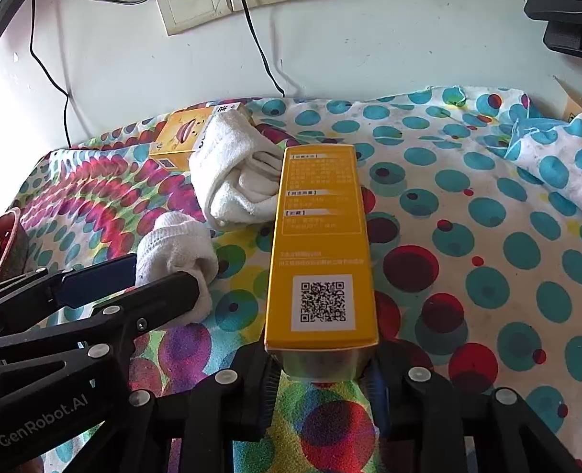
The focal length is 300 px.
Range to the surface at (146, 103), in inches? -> 13.0 in
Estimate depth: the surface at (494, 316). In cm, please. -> 10.9 cm
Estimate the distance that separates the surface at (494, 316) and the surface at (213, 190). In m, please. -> 0.156 m
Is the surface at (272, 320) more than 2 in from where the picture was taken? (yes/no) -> yes
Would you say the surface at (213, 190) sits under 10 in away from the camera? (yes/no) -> yes
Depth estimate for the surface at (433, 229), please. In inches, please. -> 5.9 in
